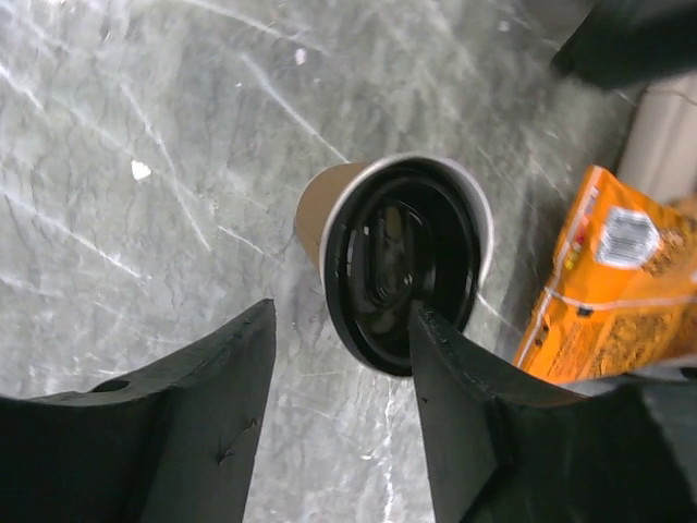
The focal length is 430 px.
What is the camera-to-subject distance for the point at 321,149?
0.846 ft

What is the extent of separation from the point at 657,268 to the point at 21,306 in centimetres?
39.5

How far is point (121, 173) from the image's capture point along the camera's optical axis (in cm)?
22.0

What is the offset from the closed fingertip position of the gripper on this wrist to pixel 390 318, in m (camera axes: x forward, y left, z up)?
(0.034, -0.020, -0.007)

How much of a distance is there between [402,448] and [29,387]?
26.2 cm

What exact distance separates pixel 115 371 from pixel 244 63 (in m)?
0.187

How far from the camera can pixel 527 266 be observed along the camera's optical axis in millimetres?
351

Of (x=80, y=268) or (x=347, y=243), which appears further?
(x=80, y=268)

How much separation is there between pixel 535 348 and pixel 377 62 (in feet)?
0.774

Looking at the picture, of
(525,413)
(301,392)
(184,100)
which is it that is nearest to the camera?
(525,413)

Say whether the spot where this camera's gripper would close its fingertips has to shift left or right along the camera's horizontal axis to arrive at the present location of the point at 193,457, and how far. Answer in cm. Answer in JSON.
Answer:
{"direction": "left", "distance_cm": 2.5}

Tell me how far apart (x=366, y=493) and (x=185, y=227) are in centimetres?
25.9

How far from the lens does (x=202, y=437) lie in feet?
0.276

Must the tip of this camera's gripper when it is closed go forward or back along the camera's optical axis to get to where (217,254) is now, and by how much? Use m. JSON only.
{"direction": "forward", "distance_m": 0.101}

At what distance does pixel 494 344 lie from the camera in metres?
0.361

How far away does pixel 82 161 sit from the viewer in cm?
21.1

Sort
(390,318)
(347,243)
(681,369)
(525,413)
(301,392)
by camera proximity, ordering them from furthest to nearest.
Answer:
(681,369) → (301,392) → (390,318) → (347,243) → (525,413)

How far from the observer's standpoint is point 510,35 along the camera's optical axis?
0.287 m

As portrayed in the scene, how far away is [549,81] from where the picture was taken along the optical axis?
0.310m

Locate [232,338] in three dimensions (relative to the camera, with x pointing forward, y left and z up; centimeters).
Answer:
(10.8, 3.1, -2.0)

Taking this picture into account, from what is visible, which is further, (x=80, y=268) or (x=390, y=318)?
(x=80, y=268)

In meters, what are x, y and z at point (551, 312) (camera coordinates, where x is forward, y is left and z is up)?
(0.317, -0.145, -0.039)

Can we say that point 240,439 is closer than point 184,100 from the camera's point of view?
Yes

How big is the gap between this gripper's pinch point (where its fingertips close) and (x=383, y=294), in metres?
0.038

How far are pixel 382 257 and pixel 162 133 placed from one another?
0.445 ft

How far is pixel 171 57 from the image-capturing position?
0.214 metres

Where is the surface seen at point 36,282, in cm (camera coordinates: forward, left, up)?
(21.8, 16.4, -1.2)
